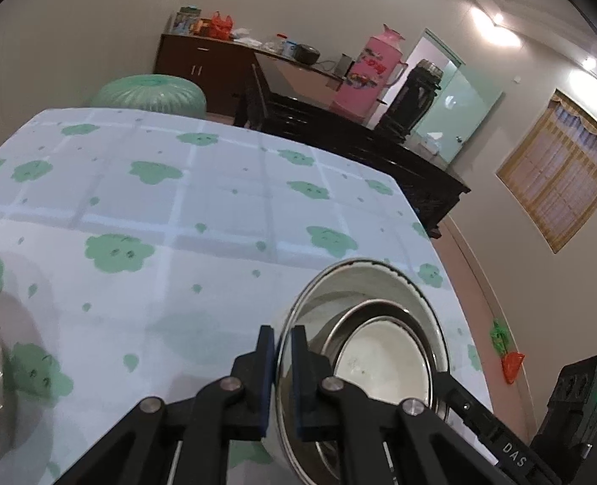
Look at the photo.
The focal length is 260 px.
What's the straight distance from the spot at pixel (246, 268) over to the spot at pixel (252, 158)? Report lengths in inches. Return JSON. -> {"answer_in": 8.0}
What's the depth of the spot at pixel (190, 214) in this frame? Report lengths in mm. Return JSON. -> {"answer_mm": 252}
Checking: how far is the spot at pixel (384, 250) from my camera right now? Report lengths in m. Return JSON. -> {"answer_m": 0.347}
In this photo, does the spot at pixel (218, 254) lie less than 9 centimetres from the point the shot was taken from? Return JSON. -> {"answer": false}
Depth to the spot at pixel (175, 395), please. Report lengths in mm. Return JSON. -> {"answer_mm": 140}
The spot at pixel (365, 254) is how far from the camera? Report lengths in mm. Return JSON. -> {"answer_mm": 325}
